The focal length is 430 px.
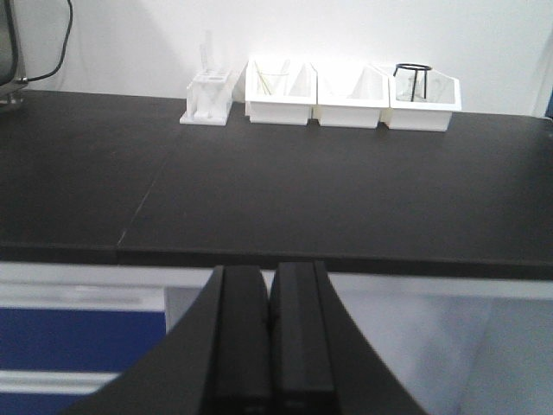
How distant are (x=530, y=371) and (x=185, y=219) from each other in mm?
748

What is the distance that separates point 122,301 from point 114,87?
2.539ft

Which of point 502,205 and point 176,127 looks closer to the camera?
point 502,205

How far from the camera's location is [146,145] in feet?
2.588

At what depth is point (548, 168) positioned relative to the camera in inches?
31.27

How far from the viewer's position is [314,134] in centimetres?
90.5

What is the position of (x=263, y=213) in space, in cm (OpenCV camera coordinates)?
(-0.3, 3.4, 56.5)

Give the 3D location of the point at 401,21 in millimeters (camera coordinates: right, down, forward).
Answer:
(343, -426, 1088)

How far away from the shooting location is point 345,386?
0.073m

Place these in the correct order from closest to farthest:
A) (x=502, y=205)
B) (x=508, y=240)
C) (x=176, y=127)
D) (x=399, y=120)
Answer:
(x=508, y=240) → (x=502, y=205) → (x=176, y=127) → (x=399, y=120)

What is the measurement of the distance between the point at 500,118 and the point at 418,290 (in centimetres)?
82.6

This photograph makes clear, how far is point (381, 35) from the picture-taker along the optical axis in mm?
1102

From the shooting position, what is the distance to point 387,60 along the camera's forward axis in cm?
113.1

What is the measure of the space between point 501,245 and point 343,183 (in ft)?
0.769

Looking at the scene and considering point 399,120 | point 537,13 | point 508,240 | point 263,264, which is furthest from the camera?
point 537,13

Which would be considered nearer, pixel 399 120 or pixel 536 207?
pixel 536 207

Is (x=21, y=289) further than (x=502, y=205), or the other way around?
(x=502, y=205)

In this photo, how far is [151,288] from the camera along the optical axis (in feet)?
1.731

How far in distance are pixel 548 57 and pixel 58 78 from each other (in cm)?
129.8

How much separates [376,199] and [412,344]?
52.3 centimetres

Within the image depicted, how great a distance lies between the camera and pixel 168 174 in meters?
0.672

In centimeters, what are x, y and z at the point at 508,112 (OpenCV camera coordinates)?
(67.2, -21.0, 118.9)

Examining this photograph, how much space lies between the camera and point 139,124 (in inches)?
35.57
